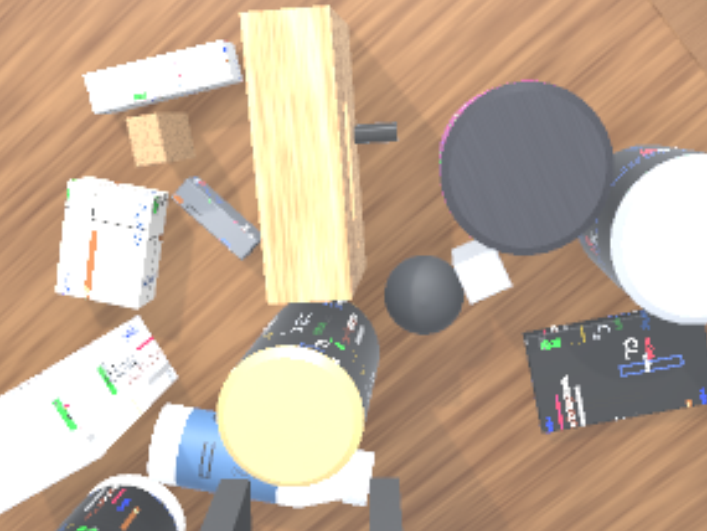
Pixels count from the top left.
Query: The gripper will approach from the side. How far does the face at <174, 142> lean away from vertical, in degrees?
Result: 1 degree
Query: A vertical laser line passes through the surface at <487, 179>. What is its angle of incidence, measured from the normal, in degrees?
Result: 0 degrees
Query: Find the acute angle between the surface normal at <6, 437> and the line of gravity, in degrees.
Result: 0 degrees
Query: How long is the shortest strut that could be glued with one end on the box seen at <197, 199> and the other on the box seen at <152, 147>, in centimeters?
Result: 1.0 centimeters
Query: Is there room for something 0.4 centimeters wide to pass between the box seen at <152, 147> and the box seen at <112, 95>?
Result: yes
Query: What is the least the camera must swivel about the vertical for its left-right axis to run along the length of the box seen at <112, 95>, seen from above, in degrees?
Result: 13 degrees
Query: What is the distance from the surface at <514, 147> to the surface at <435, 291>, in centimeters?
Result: 10.7 centimeters
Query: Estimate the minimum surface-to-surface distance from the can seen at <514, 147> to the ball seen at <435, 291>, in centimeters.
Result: 2.6 centimeters
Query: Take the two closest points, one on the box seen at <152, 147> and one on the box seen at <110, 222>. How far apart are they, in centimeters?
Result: 1.7 centimeters
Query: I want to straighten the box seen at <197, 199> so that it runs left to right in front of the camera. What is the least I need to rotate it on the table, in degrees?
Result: 42 degrees
